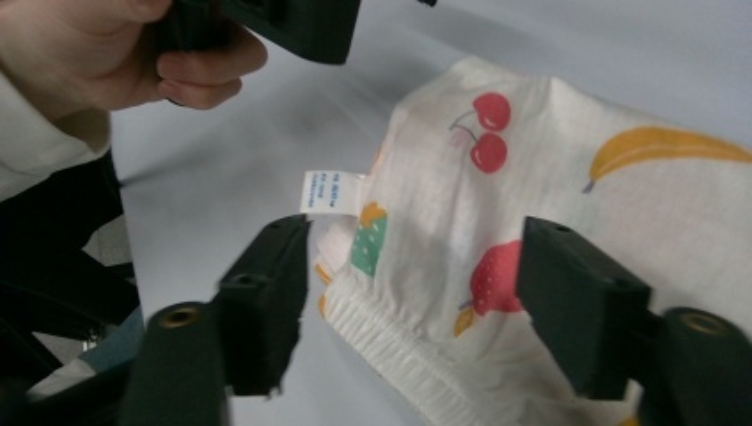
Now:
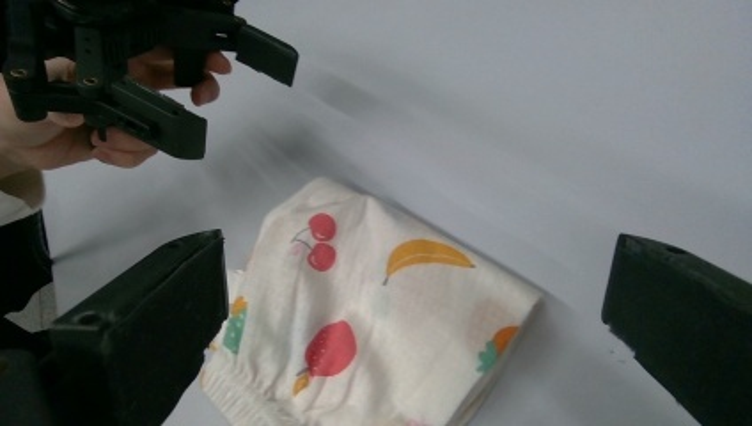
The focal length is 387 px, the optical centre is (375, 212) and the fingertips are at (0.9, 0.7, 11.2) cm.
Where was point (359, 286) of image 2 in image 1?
[539, 196]
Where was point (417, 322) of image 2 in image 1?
[654, 242]
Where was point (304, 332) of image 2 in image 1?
[468, 252]
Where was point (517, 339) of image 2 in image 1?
out of view
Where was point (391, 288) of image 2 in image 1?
[600, 195]
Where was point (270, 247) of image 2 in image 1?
[416, 136]
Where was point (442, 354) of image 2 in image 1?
[709, 289]
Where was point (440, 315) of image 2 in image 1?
[701, 231]
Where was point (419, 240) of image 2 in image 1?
[650, 127]
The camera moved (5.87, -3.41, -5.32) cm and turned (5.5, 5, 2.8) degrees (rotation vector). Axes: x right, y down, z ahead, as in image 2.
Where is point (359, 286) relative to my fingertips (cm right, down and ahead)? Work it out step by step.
Match in image 1: (539, 196)
Lens distortion: small
Without the rotation = (539, 196) rotated by (-5.5, -5, -2.8) degrees = (500, 226)
Shift in x = 500 - 359 = 141 px
Pixels from centre = 500 - 375 = 125 px
Depth = (focal length * move right - pixels from centre * move ahead) / shift = (387 * 5.87 - 125 * (-5.32)) / 141 = (2271.69 - (-665)) / 141 = 2936.69 / 141 = 20.8 cm
Right of the camera = (x - centre x) * depth / focal length = (359 - 375) * 20.8 / 387 = -0.9 cm
Down from the camera = (y - centre y) * depth / focal length = (286 - 212) * 20.8 / 387 = 4.0 cm
From the fingertips = (right, down, depth) - fingertips = (-0.9, 4.0, 20.8) - (0.9, 0.7, 11.2) = (-1.8, 3.3, 9.6) cm
If I closed now, would that point be between the fingertips? no
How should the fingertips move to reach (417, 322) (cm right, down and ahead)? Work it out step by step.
Match in image 1: (654, 242)
Lens distortion: small
Without the rotation = (654, 242) rotated by (-5.5, -5, -2.8) degrees = (610, 265)
Shift in x = 610 - 417 = 193 px
Pixels from centre = 610 - 375 = 235 px
Depth = (focal length * move right - pixels from centre * move ahead) / shift = (387 * 5.87 - 235 * (-5.32)) / 193 = (2271.69 - (-1250.2)) / 193 = 3521.89 / 193 = 18.2 cm
Right of the camera = (x - centre x) * depth / focal length = (417 - 375) * 18.2 / 387 = 2.0 cm
Down from the camera = (y - centre y) * depth / focal length = (322 - 212) * 18.2 / 387 = 5.2 cm
From the fingertips = (right, down, depth) - fingertips = (2.0, 5.2, 18.2) - (0.9, 0.7, 11.2) = (1.1, 4.5, 7.0) cm
If I closed now, would that point be between the fingertips? no
